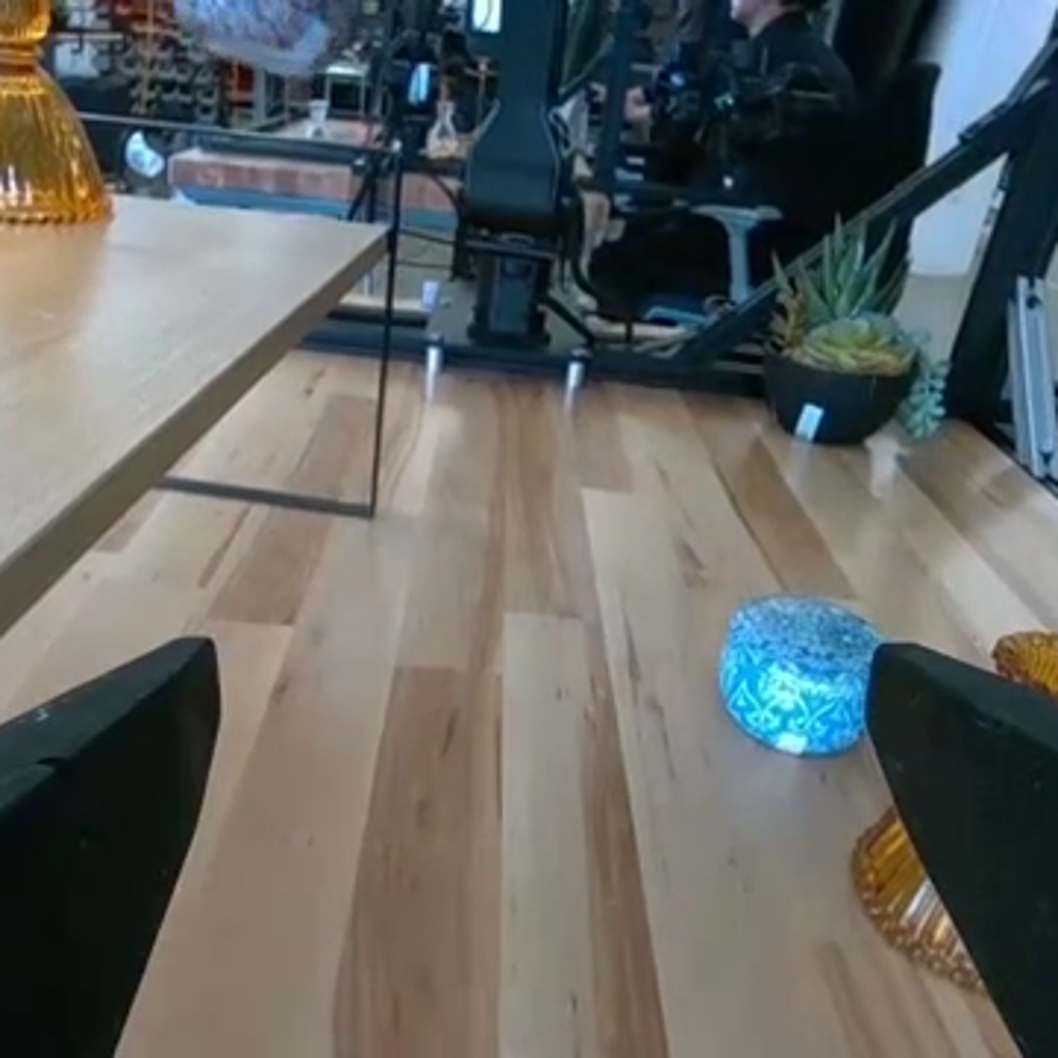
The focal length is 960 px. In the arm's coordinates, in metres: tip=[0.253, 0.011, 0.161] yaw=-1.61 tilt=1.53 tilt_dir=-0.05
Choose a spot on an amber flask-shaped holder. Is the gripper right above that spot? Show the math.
Amber flask-shaped holder: pixel (22, 177)
Where the gripper would land: below the image
Gap right in the image ≈ -0.187 m
Gap up in the image ≈ 0.301 m
Image right, in the arm's axes = (cos(yaw), sin(yaw)) = (cos(-1.61), sin(-1.61)) = (-0.039, -0.999)
Image up, in the arm's axes = (-sin(yaw), cos(yaw)) = (0.999, -0.039)
Move = gap right · image right + gap up · image up = -0.187 · (-0.039, -0.999) + 0.301 · (0.999, -0.039) = (0.308, 0.175) m
New position = tip + move = (0.253, 0.011) + (0.308, 0.175) = (0.561, 0.186) m
Length of the move = √(0.308² + 0.175²) = 0.354 m
Lined up (within 0.02 m)? 0.354 ≥ 0.02, so no
